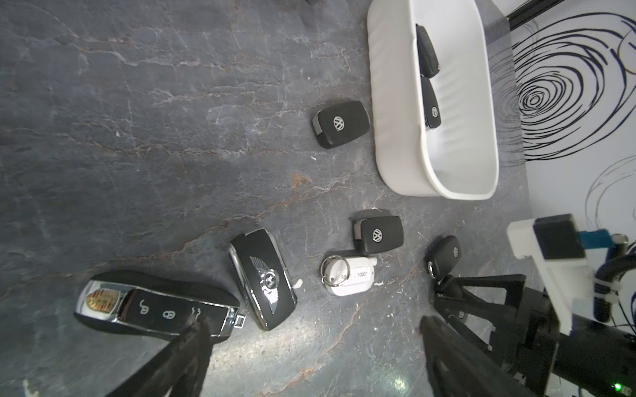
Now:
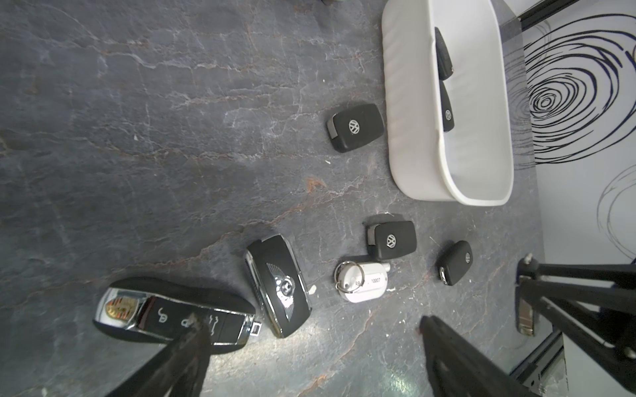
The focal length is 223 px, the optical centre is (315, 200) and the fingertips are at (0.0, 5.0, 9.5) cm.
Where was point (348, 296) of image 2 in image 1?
[334, 290]
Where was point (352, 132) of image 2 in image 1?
[337, 128]
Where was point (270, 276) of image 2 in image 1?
[253, 269]
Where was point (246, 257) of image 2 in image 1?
[229, 251]
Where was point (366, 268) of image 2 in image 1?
[352, 262]
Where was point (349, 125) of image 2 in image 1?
[334, 121]
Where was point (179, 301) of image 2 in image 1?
[161, 293]
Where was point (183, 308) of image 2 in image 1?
[164, 300]
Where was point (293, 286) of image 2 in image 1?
[278, 279]
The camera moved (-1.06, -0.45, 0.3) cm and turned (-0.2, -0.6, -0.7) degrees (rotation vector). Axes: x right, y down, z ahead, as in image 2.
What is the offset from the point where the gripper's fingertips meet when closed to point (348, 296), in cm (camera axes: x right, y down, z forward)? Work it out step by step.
Match in image 1: (334, 290)
Lens distortion: small
Corrected for the turn = (334, 290) rotated by (0.2, 0.6, 0.7) degrees = (335, 289)
Disparity in x = 335 - 348 = -13 px
Pixels from centre = 335 - 315 = 20 px
Depth = (focal length · move right - pixels from centre · move ahead) / disparity = (223 · (-1.06) - 20 · 0.3) / (-13) = (-236.38 - 6) / (-13) = -242.38 / (-13) = 18.6 cm
Right of the camera ≈ 2.8 cm
Down from the camera ≈ 7.6 cm
Offset = (right, down, depth) - fingertips = (2.8, 7.6, 18.6) - (0.0, 5.0, 9.5) = (2.8, 2.6, 9.1) cm
Between the fingers? no
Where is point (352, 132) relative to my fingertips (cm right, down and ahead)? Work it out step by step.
Match in image 1: (337, 128)
Lens distortion: small
Corrected for the turn = (337, 128) rotated by (0.2, 0.6, 0.7) degrees = (340, 127)
Disparity in x = 340 - 352 = -12 px
Pixels from centre = 340 - 315 = 25 px
Depth = (focal length · move right - pixels from centre · move ahead) / disparity = (223 · (-1.06) - 25 · 0.3) / (-12) = (-236.38 - 7.5) / (-12) = -243.88 / (-12) = 20.3 cm
Right of the camera ≈ 3.4 cm
Down from the camera ≈ -5.8 cm
Offset = (right, down, depth) - fingertips = (3.4, -5.8, 20.3) - (0.0, 5.0, 9.5) = (3.4, -10.8, 10.8) cm
Between the fingers? no
